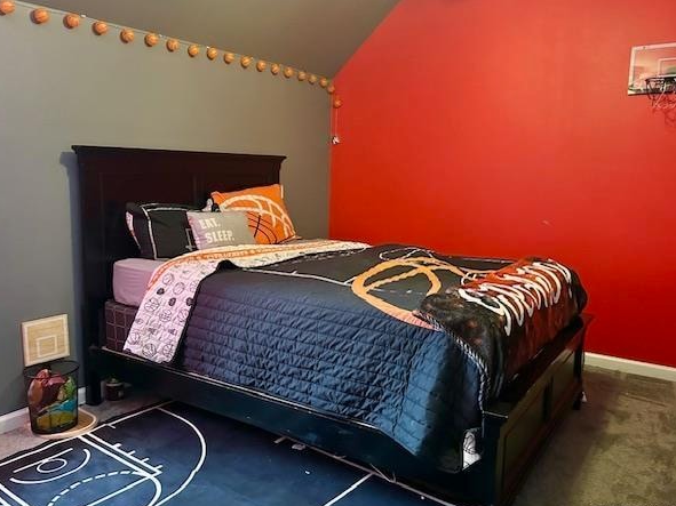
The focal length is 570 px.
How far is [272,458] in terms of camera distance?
2.29 meters

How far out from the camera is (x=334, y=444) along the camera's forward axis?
204 cm

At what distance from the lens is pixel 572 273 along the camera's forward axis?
2.74 m

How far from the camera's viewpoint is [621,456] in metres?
2.41

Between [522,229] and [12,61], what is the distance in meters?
2.95

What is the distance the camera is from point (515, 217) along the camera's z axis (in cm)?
374

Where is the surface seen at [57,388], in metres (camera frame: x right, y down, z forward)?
(-1.20, 0.58, 2.46)

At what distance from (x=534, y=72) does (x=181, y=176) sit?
224 centimetres

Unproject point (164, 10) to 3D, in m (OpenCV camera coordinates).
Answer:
(-0.87, -1.21, 2.87)

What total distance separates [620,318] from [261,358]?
2376 mm

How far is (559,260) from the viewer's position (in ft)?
12.0

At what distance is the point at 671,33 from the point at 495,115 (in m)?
1.04

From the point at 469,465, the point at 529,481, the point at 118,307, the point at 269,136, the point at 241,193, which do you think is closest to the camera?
the point at 469,465

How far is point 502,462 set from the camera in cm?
183

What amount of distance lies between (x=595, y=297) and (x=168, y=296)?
8.38ft

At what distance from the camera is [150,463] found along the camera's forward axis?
2.23 metres

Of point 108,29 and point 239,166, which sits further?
point 239,166

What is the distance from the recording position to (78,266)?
8.93 ft

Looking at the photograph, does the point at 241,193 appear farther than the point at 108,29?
Yes

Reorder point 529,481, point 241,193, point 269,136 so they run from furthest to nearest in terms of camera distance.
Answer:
point 269,136 > point 241,193 > point 529,481

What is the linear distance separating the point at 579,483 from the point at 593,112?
2210mm

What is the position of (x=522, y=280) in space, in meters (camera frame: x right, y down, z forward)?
(0.72, 0.11, 2.26)
